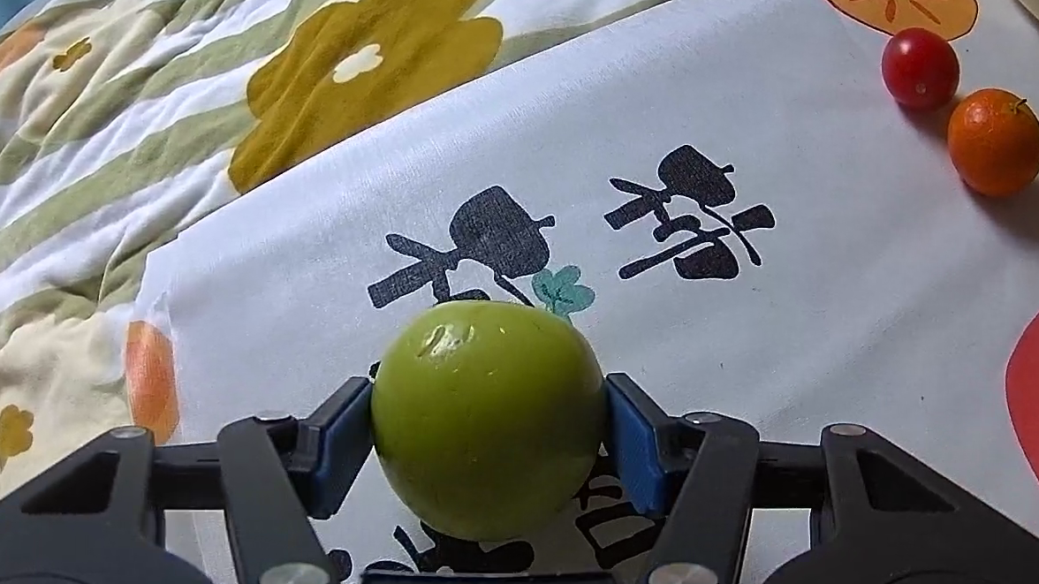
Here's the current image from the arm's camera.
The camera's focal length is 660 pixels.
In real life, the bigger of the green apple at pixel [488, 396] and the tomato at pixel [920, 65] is the green apple.
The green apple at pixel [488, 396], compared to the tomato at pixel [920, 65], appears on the left side in the image.
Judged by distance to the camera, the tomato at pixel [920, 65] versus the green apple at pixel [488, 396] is farther.
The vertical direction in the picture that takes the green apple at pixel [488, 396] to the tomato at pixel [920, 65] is up.
